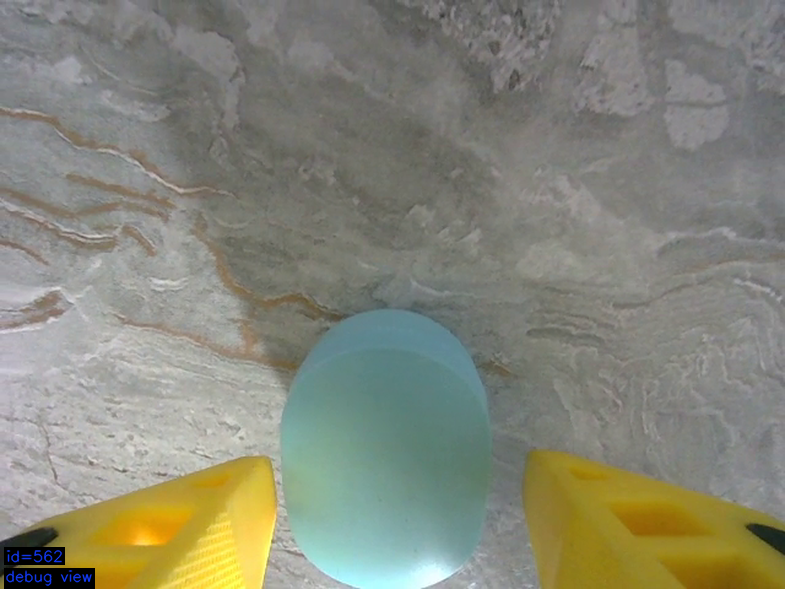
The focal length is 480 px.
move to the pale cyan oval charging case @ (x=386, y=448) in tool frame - Left: 0.2 cm, up: 1.4 cm and back: 0.8 cm
